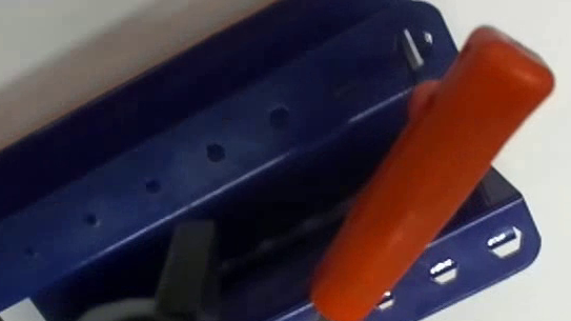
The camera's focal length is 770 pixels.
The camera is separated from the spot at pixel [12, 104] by 33.4 cm.
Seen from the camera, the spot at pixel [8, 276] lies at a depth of 26.0 cm.
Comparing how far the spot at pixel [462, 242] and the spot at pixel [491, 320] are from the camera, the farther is the spot at pixel [491, 320].
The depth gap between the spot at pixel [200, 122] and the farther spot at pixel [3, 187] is 5.1 cm.
